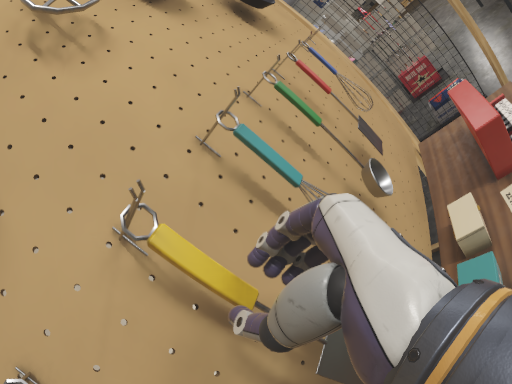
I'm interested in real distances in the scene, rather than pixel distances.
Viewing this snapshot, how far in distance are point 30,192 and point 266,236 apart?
219 mm

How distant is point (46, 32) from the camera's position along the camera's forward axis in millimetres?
246

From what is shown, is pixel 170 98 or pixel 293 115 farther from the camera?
pixel 293 115

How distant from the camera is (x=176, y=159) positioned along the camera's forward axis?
293 millimetres

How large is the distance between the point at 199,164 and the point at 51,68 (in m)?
0.241

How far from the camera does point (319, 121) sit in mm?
413

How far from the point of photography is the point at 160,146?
0.287 metres

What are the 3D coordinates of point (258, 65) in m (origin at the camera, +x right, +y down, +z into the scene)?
(0.005, -0.272, 0.515)

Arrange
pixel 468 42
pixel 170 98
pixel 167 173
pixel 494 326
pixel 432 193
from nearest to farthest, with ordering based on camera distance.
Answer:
pixel 494 326
pixel 167 173
pixel 170 98
pixel 432 193
pixel 468 42

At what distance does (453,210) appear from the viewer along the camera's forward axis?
0.605 m

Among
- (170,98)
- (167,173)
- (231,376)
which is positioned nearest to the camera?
(231,376)

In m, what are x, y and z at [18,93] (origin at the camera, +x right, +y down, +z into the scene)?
(-0.274, -0.114, 0.196)

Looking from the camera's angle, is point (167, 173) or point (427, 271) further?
point (167, 173)

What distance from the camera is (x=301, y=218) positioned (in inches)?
6.16

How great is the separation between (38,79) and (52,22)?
0.142 meters

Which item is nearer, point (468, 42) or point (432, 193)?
point (432, 193)

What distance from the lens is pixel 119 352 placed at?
168 mm

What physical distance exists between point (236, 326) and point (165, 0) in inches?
24.54

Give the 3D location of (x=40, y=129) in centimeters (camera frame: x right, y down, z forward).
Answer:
(-22.7, -6.6, 20.3)

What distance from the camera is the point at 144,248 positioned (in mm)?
226

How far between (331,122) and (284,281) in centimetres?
47.9

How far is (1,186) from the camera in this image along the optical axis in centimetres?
15.9

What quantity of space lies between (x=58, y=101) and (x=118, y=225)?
0.168 metres
